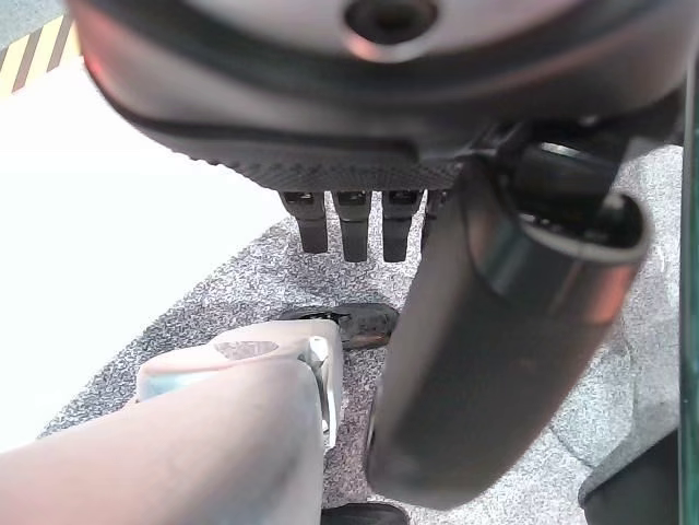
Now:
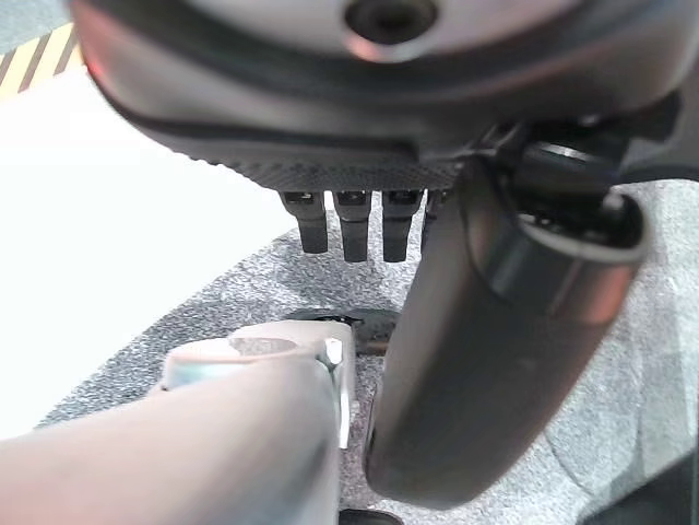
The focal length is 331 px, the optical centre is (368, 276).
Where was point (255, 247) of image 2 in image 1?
[233, 250]
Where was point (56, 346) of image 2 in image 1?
[40, 367]
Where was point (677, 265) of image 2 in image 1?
[664, 231]
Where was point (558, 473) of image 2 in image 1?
[557, 448]
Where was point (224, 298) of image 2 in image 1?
[206, 304]
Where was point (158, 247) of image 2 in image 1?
[134, 258]
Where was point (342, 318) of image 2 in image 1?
[328, 315]
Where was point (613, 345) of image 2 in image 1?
hidden
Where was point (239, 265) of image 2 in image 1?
[219, 269]
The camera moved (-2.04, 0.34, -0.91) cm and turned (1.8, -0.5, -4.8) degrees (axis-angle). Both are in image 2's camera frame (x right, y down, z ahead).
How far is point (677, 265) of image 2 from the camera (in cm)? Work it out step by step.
Match in image 1: (664, 231)
Lens distortion: small
Without the rotation = (664, 231) rotated by (-1.8, 0.5, 4.8) degrees = (671, 266)
Disparity in x = 671 − 677 = -6 px, too small to triangulate
Depth by eye ≈ 61.0 cm
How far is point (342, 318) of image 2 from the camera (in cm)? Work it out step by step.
Match in image 1: (328, 315)
Lens distortion: small
Without the rotation = (328, 315) rotated by (-1.8, 0.5, 4.8) degrees = (327, 322)
Disparity in x = 327 − 342 = -15 px
Pixels from centre = 327 − 368 = -41 px
Depth = (focal length × move right − pixels from centre × move ahead) / disparity = (331 × (-2.04) − (-41) × (-0.91)) / (-15) = (-675.24 − 37.31) / (-15) = -712.55 / (-15) = 47.5 cm
